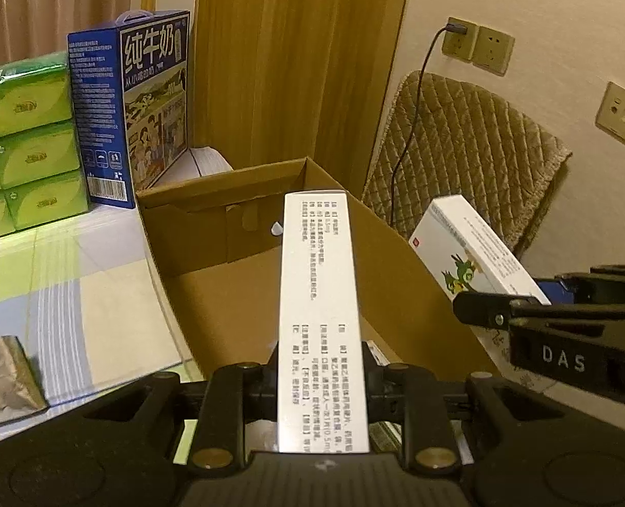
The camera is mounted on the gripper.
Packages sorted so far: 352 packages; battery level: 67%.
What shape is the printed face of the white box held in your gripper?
Rectangular

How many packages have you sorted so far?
352 packages

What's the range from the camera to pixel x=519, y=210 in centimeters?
63.4 centimetres, roughly.

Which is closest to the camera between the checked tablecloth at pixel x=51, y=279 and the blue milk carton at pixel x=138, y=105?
It's the checked tablecloth.

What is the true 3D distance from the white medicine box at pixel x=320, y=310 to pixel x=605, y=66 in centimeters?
About 70.3 centimetres, straight-line.

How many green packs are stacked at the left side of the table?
Three packs

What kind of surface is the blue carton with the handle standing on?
A table with a checked cloth

